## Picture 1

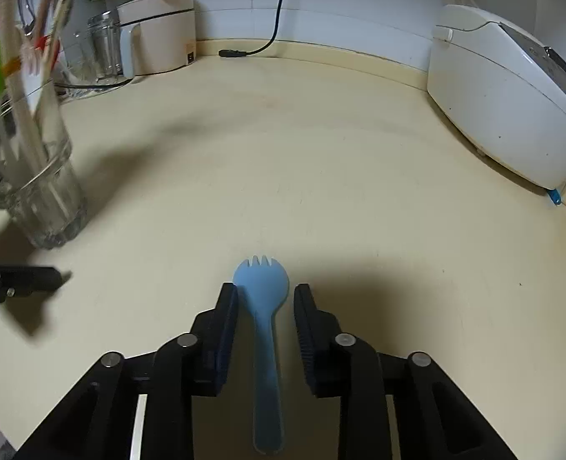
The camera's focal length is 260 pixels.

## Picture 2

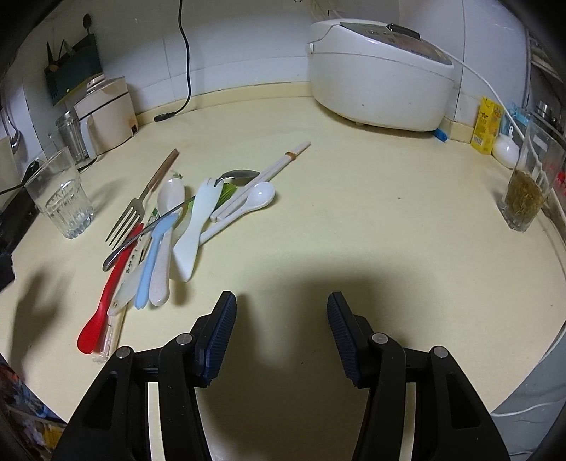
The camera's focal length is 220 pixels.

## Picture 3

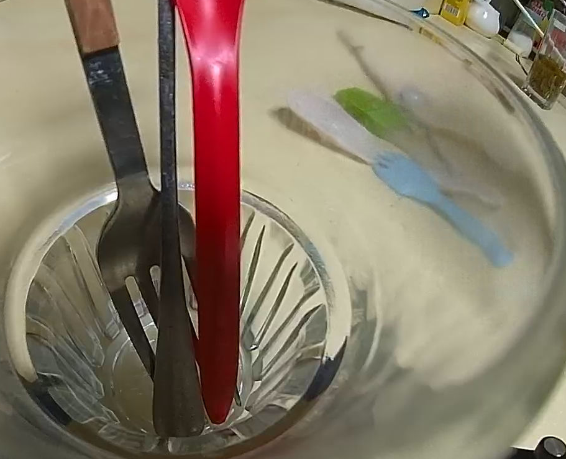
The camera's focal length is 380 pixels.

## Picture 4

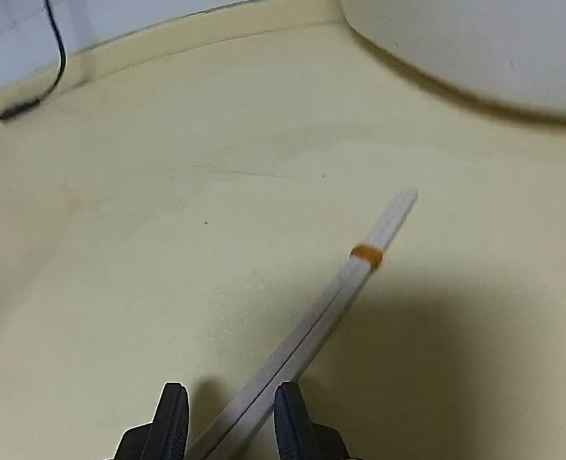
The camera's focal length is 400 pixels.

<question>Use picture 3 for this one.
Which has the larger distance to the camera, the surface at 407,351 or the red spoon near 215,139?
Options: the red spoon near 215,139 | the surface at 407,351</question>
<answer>the surface at 407,351</answer>
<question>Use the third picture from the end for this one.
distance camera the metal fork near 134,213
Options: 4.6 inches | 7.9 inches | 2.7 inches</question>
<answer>7.9 inches</answer>
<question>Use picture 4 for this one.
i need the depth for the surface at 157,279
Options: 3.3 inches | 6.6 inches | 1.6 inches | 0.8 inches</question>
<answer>6.6 inches</answer>
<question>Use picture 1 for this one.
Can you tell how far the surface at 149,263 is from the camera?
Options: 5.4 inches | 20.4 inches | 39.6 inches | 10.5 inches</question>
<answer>5.4 inches</answer>
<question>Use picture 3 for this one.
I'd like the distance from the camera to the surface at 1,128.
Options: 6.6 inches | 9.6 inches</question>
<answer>6.6 inches</answer>
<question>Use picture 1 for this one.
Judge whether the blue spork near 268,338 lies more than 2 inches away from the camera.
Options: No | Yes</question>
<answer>Yes</answer>
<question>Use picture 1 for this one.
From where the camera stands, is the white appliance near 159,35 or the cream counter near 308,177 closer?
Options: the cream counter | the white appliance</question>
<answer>the cream counter</answer>
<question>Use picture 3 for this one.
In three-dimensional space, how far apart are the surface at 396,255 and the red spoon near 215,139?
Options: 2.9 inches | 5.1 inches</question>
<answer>5.1 inches</answer>
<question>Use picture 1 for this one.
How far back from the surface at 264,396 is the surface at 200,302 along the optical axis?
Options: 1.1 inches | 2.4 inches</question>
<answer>1.1 inches</answer>
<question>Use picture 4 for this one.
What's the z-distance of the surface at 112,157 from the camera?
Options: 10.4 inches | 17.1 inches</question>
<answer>10.4 inches</answer>
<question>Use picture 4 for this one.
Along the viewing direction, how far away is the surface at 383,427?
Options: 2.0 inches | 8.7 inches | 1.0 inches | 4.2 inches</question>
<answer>4.2 inches</answer>
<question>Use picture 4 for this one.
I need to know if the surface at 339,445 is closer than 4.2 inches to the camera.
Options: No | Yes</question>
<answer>Yes</answer>
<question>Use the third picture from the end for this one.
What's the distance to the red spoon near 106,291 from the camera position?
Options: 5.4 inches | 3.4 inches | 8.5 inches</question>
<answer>5.4 inches</answer>
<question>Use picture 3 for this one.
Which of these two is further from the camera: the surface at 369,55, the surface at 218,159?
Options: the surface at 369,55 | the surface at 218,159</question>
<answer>the surface at 369,55</answer>
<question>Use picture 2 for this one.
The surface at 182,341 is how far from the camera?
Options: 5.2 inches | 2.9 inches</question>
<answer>2.9 inches</answer>
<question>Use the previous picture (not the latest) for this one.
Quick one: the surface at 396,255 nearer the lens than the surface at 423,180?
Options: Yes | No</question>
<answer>Yes</answer>
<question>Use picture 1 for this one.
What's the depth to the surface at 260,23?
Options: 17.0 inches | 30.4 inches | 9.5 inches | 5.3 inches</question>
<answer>17.0 inches</answer>
